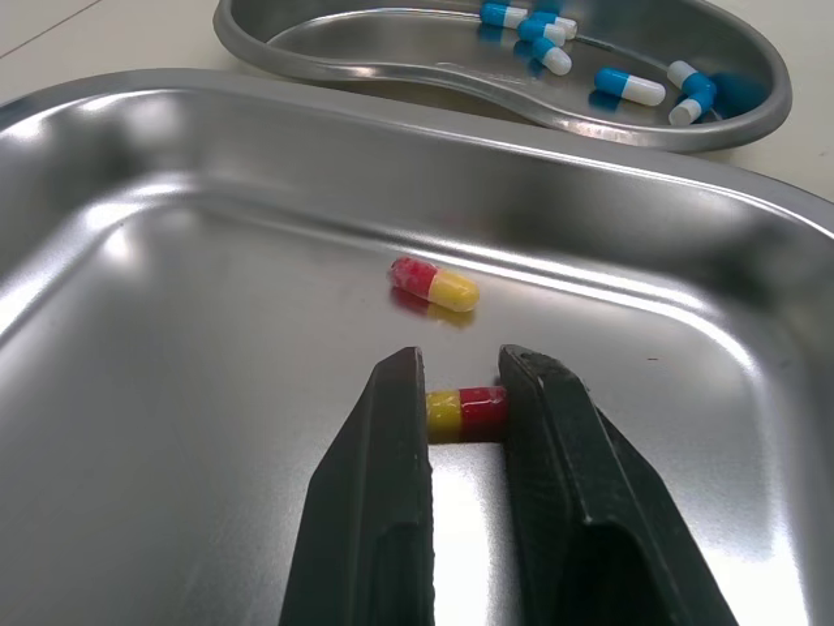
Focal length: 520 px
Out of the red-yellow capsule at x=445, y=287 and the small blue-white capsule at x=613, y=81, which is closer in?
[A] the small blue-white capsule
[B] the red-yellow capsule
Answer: [B] the red-yellow capsule
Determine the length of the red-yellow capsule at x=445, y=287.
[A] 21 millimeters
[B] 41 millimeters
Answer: [A] 21 millimeters
